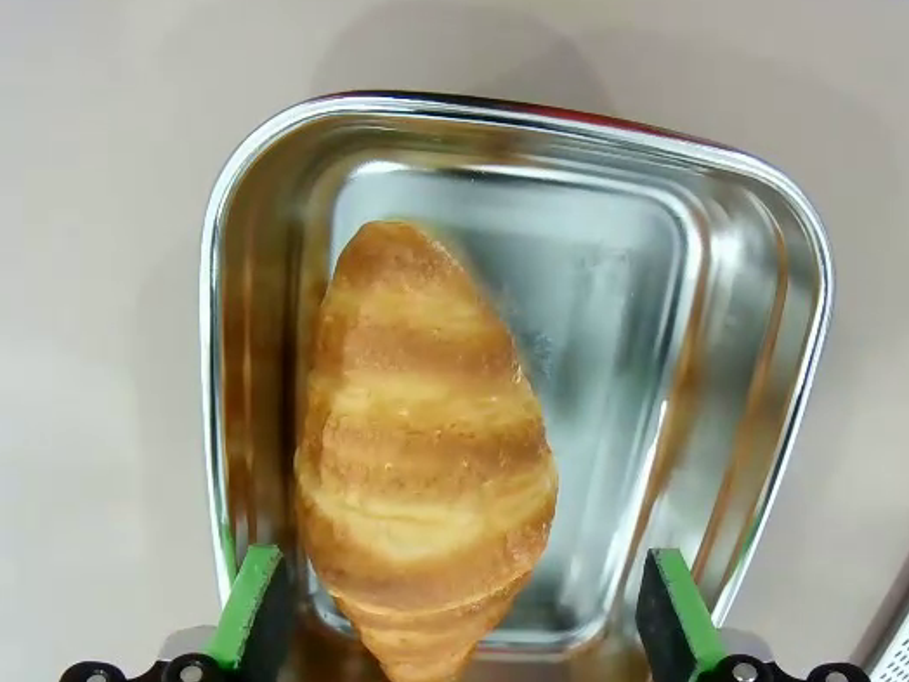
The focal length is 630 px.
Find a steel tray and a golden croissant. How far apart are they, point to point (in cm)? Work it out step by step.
Steel tray: at (767, 363), depth ≈ 13.4 cm
Golden croissant: at (422, 476), depth ≈ 13.9 cm
Offset across the image ≈ 8.3 cm
Depth offset = 13.9 - 13.4 = 0.5 cm
Straight-line distance = √(offset across the image² + depth offset²) = √(8.3² + 0.5²) = 8.3 cm
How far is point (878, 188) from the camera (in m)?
0.159
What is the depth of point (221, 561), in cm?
13.7
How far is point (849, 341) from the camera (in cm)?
17.8
